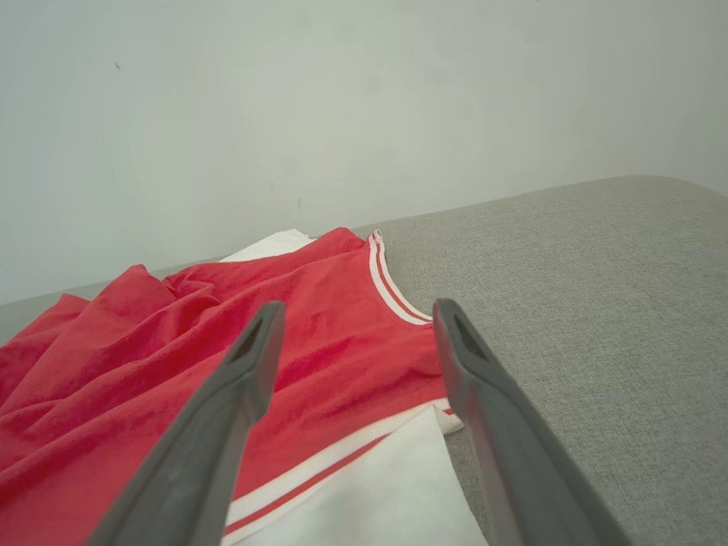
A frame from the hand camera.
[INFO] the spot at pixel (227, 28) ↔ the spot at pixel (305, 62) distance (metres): 0.110
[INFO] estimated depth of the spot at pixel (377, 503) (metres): 0.153
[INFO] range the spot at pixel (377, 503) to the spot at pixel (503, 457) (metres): 0.115
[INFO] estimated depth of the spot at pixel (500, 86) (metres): 0.529
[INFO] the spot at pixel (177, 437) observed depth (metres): 0.066
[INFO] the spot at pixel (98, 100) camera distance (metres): 0.556
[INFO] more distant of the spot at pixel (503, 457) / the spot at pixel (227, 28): spot at pixel (227, 28)
